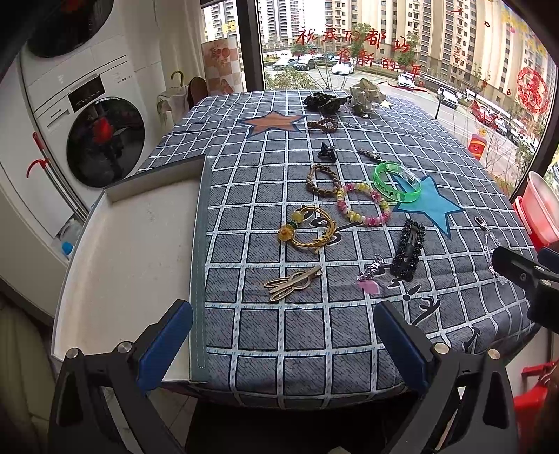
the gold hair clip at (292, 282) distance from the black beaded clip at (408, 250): 129 mm
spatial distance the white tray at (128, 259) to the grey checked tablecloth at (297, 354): 225 mm
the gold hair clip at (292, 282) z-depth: 194 mm
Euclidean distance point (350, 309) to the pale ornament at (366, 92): 496 mm
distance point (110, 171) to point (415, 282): 1324 mm
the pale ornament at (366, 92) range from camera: 424 mm
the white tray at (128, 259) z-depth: 222 mm
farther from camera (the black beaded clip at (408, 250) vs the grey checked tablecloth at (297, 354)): the black beaded clip
